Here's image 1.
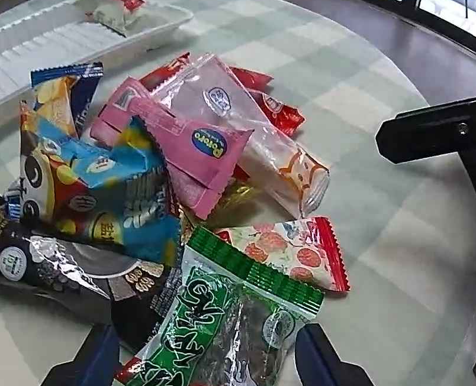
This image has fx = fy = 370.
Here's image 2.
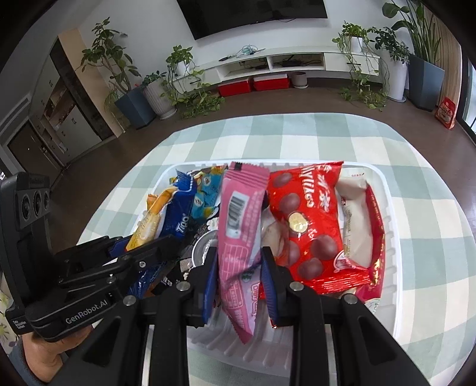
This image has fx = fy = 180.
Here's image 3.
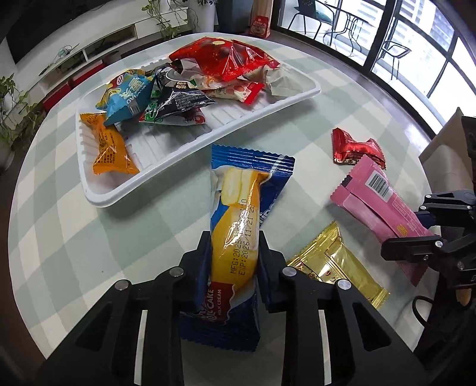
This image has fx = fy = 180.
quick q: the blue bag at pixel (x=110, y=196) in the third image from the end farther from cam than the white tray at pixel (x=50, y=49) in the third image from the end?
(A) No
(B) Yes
(A) No
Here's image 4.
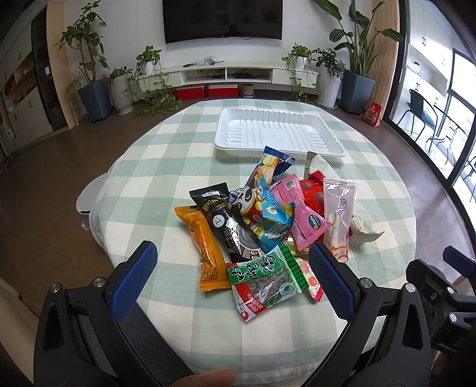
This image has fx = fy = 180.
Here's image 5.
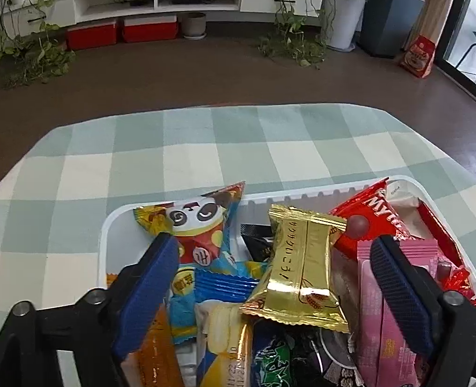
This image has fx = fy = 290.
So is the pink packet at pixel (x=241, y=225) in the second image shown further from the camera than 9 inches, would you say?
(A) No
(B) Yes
(A) No
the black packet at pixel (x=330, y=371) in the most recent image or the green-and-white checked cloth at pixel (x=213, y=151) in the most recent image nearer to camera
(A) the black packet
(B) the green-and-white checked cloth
(A) the black packet
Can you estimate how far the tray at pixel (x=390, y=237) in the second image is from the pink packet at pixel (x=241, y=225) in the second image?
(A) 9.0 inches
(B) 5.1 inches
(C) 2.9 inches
(B) 5.1 inches
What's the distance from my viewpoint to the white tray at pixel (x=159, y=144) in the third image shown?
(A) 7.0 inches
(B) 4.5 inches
(A) 7.0 inches
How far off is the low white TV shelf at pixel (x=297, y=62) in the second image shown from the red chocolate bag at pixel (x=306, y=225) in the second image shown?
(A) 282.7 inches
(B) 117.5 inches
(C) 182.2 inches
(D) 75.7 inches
(D) 75.7 inches
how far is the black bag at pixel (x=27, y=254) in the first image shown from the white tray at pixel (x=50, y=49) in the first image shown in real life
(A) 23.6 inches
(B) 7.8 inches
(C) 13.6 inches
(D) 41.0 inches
(C) 13.6 inches
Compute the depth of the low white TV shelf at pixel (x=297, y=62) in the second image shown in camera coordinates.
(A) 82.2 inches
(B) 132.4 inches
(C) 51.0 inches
(C) 51.0 inches
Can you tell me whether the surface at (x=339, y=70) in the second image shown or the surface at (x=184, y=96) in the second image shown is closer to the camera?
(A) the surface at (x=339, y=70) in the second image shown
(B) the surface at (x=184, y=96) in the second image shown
(A) the surface at (x=339, y=70) in the second image shown
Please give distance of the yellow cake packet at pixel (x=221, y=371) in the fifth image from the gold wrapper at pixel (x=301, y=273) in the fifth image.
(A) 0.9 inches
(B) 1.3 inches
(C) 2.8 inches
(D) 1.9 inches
(C) 2.8 inches
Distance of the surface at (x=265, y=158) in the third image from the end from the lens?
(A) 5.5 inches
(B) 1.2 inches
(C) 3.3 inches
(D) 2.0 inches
(A) 5.5 inches
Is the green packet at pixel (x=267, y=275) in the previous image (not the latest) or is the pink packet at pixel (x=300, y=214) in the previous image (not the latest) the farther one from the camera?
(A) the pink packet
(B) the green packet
(A) the pink packet
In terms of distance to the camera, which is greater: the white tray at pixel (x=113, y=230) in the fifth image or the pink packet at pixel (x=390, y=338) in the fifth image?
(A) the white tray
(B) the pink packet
(A) the white tray
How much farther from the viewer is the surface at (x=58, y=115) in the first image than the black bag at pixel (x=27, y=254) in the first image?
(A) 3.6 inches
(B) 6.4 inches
(A) 3.6 inches
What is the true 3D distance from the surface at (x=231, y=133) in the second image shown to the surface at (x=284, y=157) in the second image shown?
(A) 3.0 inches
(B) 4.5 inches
(B) 4.5 inches
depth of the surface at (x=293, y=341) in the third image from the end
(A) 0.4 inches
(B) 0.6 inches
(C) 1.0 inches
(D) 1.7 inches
(D) 1.7 inches
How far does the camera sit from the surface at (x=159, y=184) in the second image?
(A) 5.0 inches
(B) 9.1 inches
(B) 9.1 inches
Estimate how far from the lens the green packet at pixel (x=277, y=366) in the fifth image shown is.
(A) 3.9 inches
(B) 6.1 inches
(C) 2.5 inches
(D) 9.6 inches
(B) 6.1 inches
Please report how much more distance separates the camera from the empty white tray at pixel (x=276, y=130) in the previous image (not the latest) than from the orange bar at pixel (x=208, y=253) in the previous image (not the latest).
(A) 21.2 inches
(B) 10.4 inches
(B) 10.4 inches
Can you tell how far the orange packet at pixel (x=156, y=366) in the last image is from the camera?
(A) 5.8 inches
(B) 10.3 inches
(A) 5.8 inches
